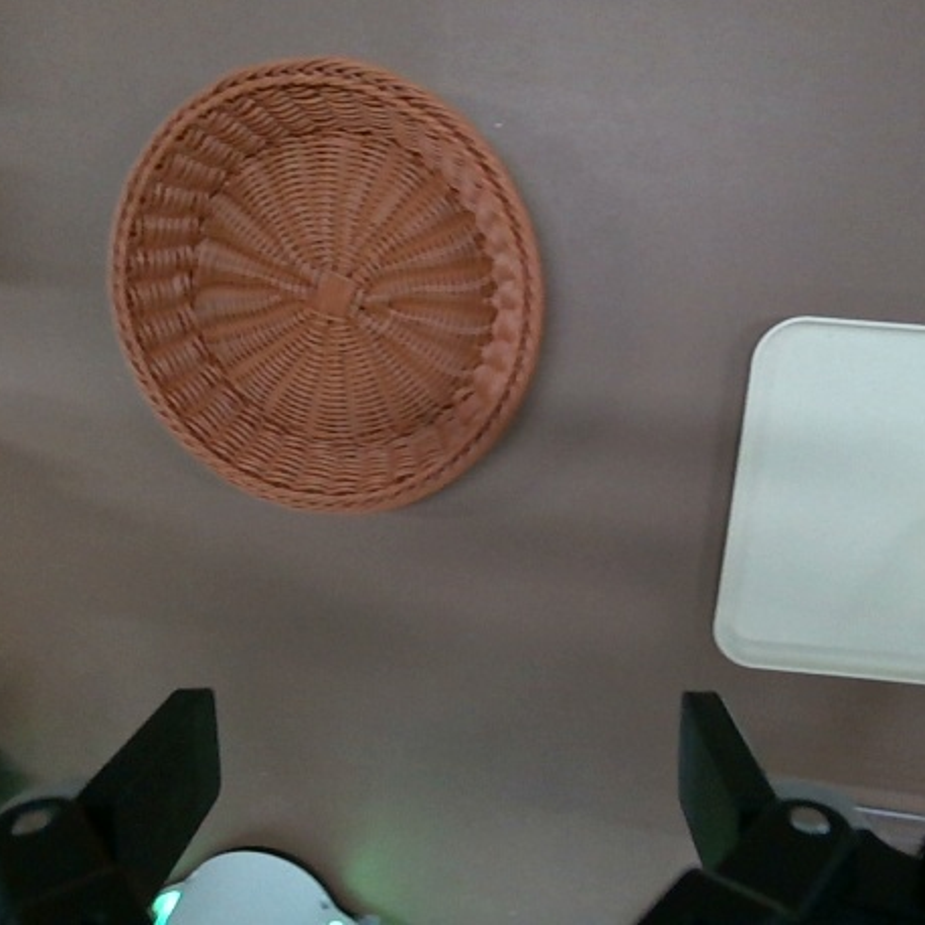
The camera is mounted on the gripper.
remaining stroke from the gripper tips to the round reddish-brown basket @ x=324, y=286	40.9 centimeters.
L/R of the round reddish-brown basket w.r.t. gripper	Left.
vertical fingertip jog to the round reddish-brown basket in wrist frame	Up: 10.1 centimeters.
